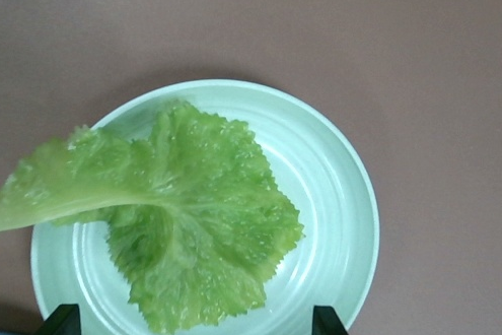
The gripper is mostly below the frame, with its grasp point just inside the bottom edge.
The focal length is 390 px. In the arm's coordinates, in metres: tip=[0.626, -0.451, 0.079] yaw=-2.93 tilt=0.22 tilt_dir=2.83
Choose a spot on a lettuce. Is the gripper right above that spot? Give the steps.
Lettuce: at (188, 226)
Going straight down, the gripper lands at: (182, 270)
Offset right in the image ≈ 0.004 m
Offset up in the image ≈ 0.025 m
Image right, in the arm's axes = (cos(yaw), sin(yaw)) = (cos(-2.93), sin(-2.93)) = (-0.978, -0.210)
Image up, in the arm's axes = (-sin(yaw), cos(yaw)) = (0.210, -0.978)
Move = offset right * image right + offset up * image up = 0.004 * (-0.978, -0.210) + 0.025 * (0.210, -0.978) = (0.001, -0.025) m
Goal = tip + move = (0.626, -0.451) + (0.001, -0.025) = (0.627, -0.476) m
Length of the move = sqrt(0.001^2 + (-0.025)^2) = 0.025 m
Lined up (within 0.02 m)? 0.025 >= 0.02, so no
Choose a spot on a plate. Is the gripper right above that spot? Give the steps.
Plate: at (339, 196)
Going straight down, the gripper lands at: (182, 270)
Offset right in the image ≈ 0.097 m
Offset up in the image ≈ 0.034 m
Image right, in the arm's axes = (cos(yaw), sin(yaw)) = (cos(-2.93), sin(-2.93)) = (-0.978, -0.210)
Image up, in the arm's axes = (-sin(yaw), cos(yaw)) = (0.210, -0.978)
Move = offset right * image right + offset up * image up = 0.097 * (-0.978, -0.210) + 0.034 * (0.210, -0.978) = (-0.088, -0.054) m
Goal = tip + move = (0.626, -0.451) + (-0.088, -0.054) = (0.538, -0.505) m
Length of the move = sqrt((-0.088)^2 + (-0.054)^2) = 0.103 m
Lined up (within 0.02 m)? 0.103 >= 0.02, so no
